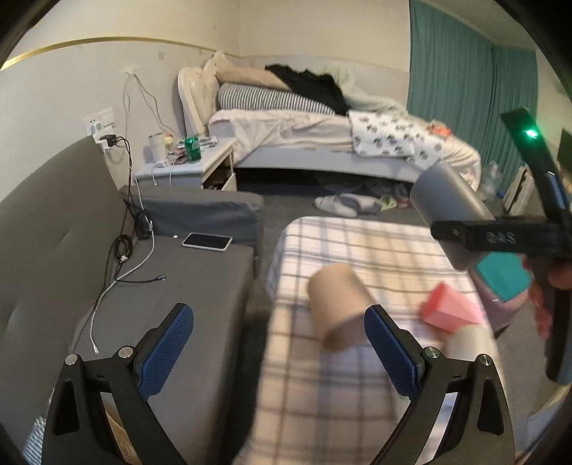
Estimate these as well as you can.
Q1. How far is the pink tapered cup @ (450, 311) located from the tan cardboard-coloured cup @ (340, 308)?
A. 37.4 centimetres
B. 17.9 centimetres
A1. B.

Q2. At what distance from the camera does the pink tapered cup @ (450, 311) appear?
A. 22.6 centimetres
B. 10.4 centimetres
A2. A.

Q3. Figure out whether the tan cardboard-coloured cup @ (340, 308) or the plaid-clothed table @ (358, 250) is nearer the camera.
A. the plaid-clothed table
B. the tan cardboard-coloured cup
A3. B.

